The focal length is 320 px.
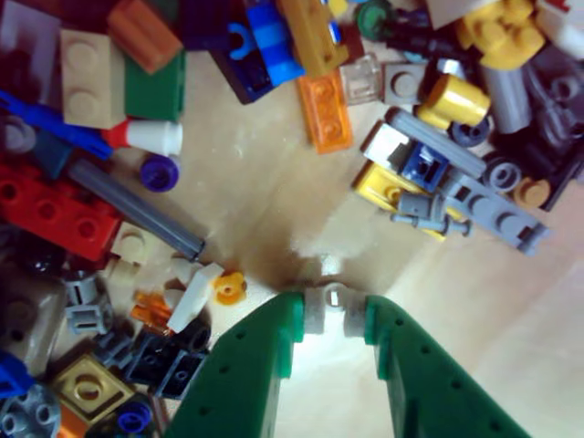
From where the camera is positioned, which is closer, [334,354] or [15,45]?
[15,45]

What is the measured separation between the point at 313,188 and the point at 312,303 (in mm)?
34

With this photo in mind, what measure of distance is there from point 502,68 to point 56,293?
0.122 m

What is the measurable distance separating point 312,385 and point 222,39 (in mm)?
107

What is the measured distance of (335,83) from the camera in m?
0.079

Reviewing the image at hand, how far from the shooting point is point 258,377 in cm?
6.7

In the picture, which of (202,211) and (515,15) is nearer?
(515,15)

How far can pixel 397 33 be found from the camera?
0.241ft

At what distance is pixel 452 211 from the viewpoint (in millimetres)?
87

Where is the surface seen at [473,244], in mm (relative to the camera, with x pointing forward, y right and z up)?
(94, 54, -6)

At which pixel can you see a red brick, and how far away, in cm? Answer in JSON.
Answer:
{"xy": [55, 211], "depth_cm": 7.8}

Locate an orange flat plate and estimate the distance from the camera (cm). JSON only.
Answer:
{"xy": [325, 109], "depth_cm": 8.1}

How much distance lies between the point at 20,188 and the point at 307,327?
0.268 feet

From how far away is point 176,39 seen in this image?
0.217 ft

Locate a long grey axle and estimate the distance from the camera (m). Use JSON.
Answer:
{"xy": [137, 207], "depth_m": 0.081}

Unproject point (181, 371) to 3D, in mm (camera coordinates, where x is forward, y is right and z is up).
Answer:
(95, -33, -44)

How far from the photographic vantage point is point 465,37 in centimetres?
6.8

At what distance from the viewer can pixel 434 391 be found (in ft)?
0.217

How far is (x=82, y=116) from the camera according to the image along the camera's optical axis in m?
0.070
